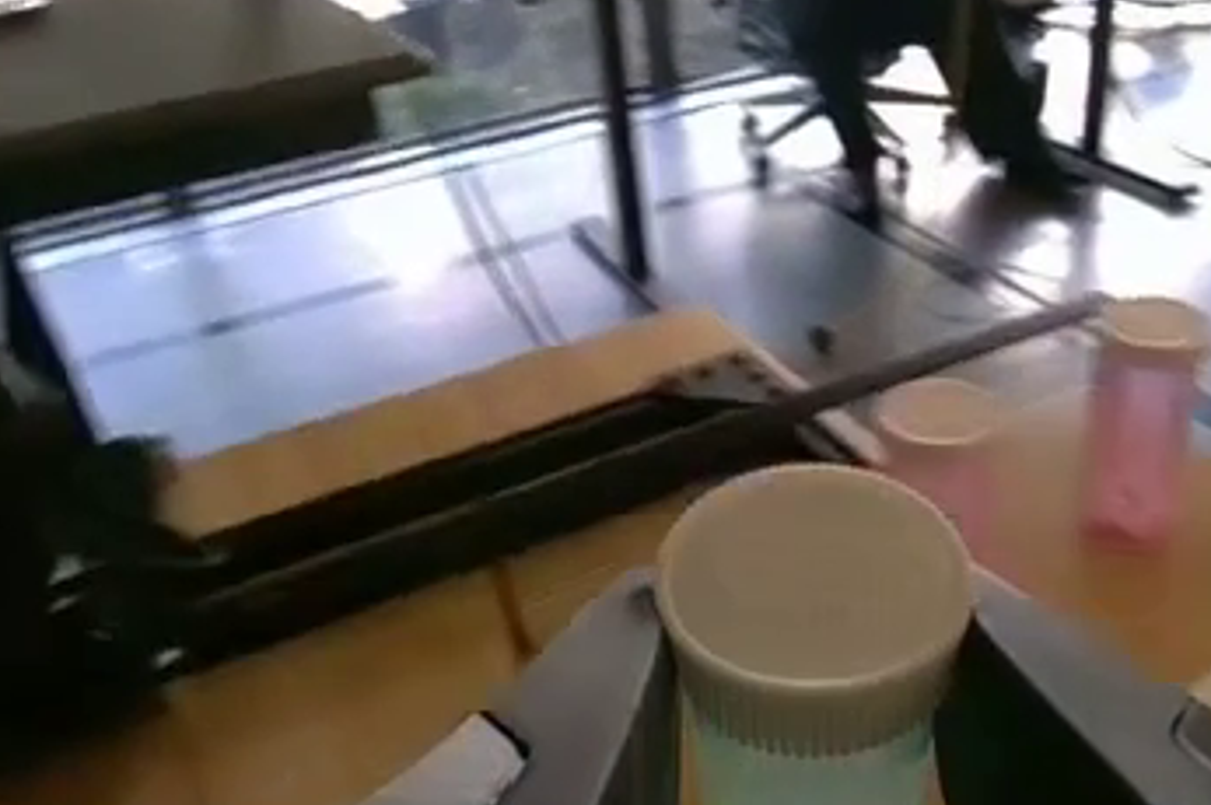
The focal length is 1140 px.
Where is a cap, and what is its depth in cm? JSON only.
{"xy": [810, 589], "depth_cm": 9.3}
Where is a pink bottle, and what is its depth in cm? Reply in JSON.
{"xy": [1153, 348], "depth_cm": 25.9}
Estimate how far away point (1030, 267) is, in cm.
263.9
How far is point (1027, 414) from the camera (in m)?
0.353
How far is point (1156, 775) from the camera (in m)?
0.065
